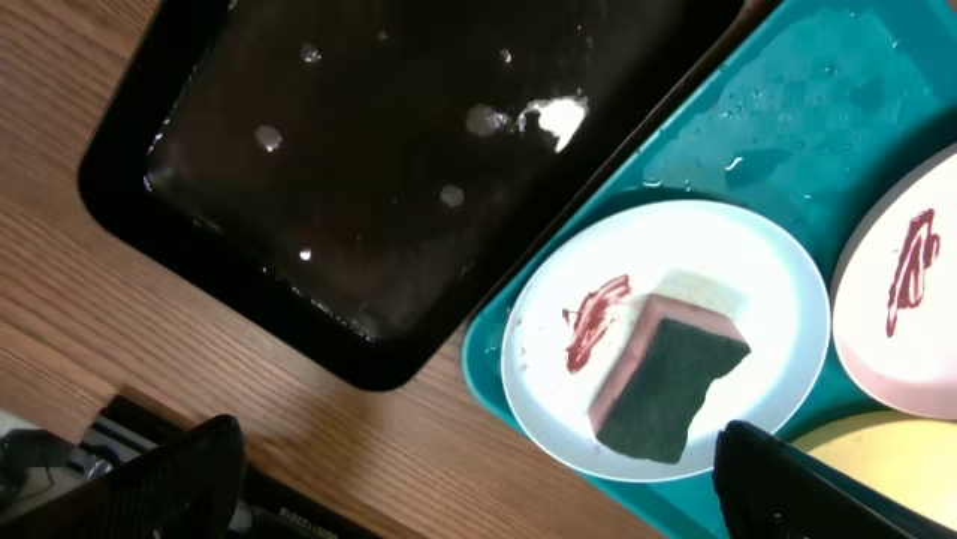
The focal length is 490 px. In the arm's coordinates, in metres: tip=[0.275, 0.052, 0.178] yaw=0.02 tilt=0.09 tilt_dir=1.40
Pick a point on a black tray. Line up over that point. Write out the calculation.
Black tray: pixel (399, 89)
Going straight down, the gripper lands at: (473, 211)
Error right in the image ≈ -0.038 m
Error up in the image ≈ 0.062 m
Image right, in the arm's axes = (cos(yaw), sin(yaw)) = (cos(0.02), sin(0.02)) = (1.000, 0.020)
Image up, in the arm's axes = (-sin(yaw), cos(yaw)) = (-0.020, 1.000)
Move = error right · image right + error up · image up = -0.038 · (1.000, 0.020) + 0.062 · (-0.020, 1.000) = (-0.039, 0.061) m
Goal = tip + move = (0.275, 0.052) + (-0.039, 0.061) = (0.236, 0.113) m
Distance to move = √((-0.039)² + 0.061²) = 0.072 m
Lined up already (within 0.02 m)? 0.072 ≥ 0.02, so no
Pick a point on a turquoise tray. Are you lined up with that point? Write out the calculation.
Turquoise tray: pixel (826, 104)
Going straight down, the gripper lands at: (473, 211)
Error right in the image ≈ 0.179 m
Error up in the image ≈ 0.058 m
Image right, in the arm's axes = (cos(yaw), sin(yaw)) = (cos(0.02), sin(0.02)) = (1.000, 0.020)
Image up, in the arm's axes = (-sin(yaw), cos(yaw)) = (-0.020, 1.000)
Move = error right · image right + error up · image up = 0.179 · (1.000, 0.020) + 0.058 · (-0.020, 1.000) = (0.178, 0.062) m
Goal = tip + move = (0.275, 0.052) + (0.178, 0.062) = (0.453, 0.114) m
Distance to move = √(0.178² + 0.062²) = 0.188 m
Lined up (within 0.02 m)? 0.188 ≥ 0.02, so no
